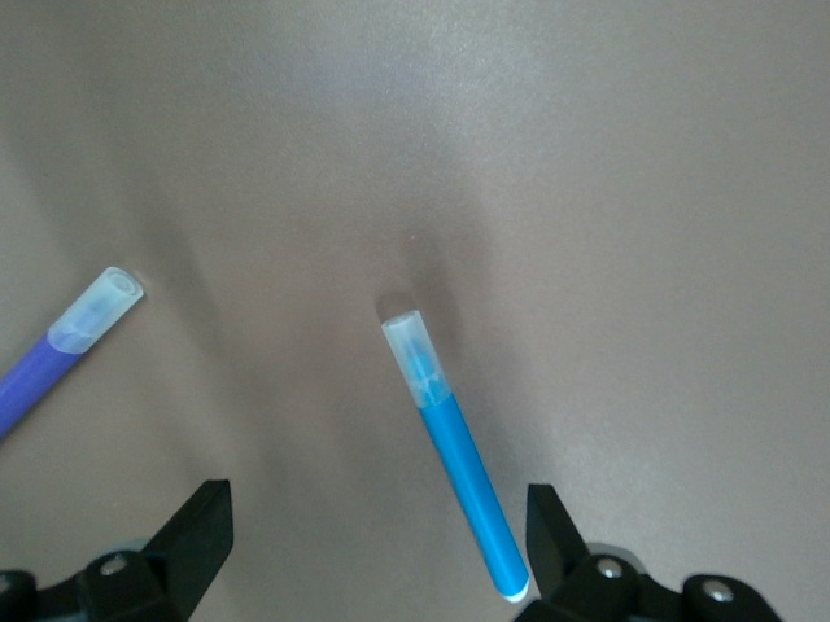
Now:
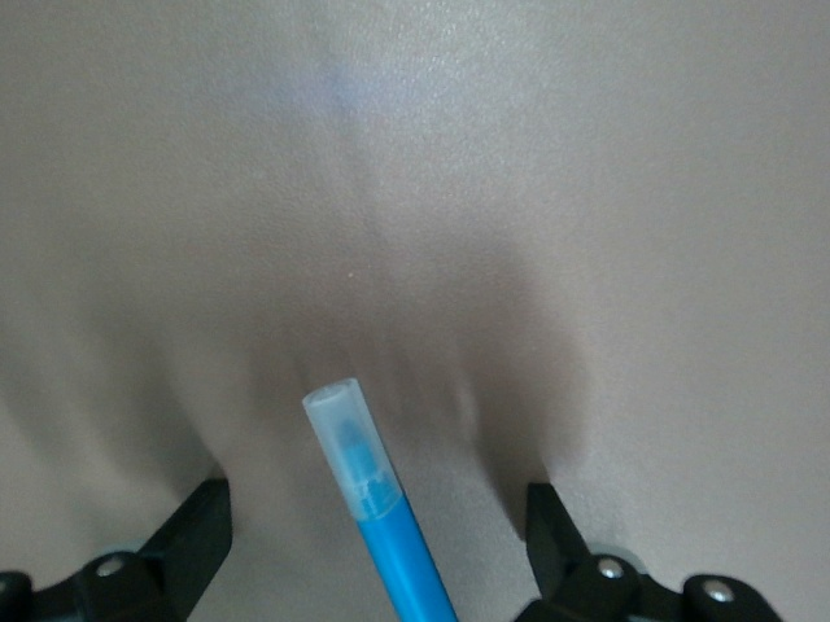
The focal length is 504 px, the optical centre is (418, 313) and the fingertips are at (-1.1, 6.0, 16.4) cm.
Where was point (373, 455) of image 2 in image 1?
[431, 362]
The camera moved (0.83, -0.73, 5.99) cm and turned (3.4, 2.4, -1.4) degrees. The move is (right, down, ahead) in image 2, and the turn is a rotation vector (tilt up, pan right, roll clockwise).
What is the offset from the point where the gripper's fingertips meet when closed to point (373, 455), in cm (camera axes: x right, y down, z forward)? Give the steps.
Same point in image 1: (431, 362)
Lens distortion: small
Corrected for the turn = (431, 362) rotated by (-3.4, -2.4, 1.4) degrees = (408, 392)
Shift in y = 392 - 455 = -63 px
Pixels from centre = 392 - 313 = 79 px
Depth = (focal length × move down - pixels from centre × move ahead) / shift = (504 × (-0.73) - 79 × 5.99) / (-63) = (-367.92 - 473.21) / (-63) = -841.13 / (-63) = 13.4 cm
Right of the camera = (x - centre x) × depth / focal length = (373 - 418) × 13.4 / 504 = -1.2 cm
Down from the camera = (y - centre y) × depth / focal length = (455 - 313) × 13.4 / 504 = 3.8 cm
From the fingertips = (right, down, depth) - fingertips = (-1.2, 3.8, 13.4) - (-1.1, 6.0, 16.4) = (-0.1, -2.2, -3.0) cm
Between the fingers? no
